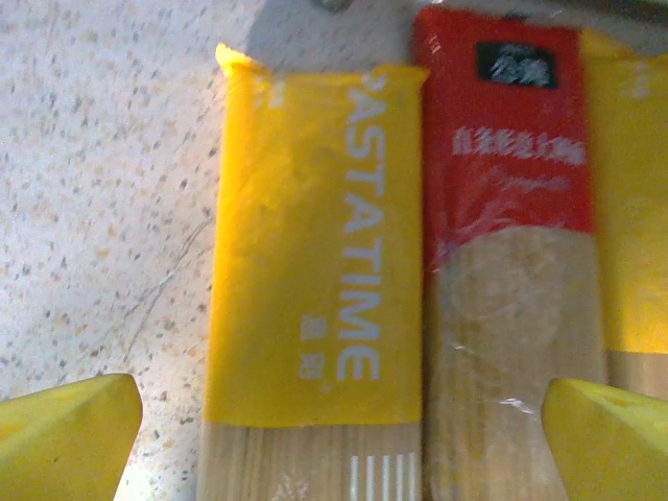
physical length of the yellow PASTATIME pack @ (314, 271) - 14 centimeters
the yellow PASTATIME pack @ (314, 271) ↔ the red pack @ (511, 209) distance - 9 centimeters
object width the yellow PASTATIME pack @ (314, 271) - 8 centimeters
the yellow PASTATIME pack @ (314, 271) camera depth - 15 centimeters
